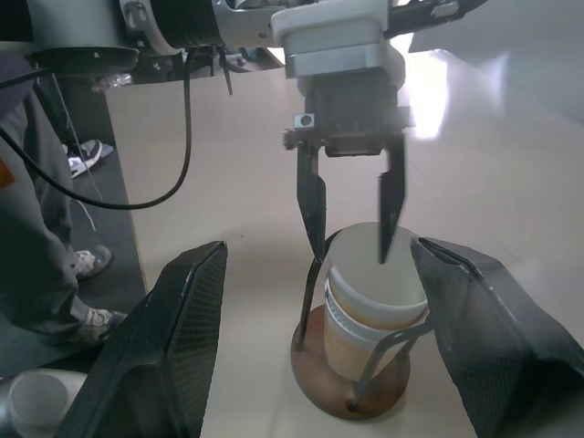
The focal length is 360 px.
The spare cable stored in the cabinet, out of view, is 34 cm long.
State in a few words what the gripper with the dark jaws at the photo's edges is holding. Nothing; its jaws are open.
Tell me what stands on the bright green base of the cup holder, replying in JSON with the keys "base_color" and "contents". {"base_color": "brown, not bright green", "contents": "stacked paper cups"}
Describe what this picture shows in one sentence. A robot's dark jaws frame a stack of paper cups in a holder with a round brown base on a pale table, with another robot gripper above it and a person's legs at the left.
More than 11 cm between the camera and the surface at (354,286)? Yes.
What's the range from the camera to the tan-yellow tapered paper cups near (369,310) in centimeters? 20.6
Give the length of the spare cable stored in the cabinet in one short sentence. The spare cable is 34 cm long.
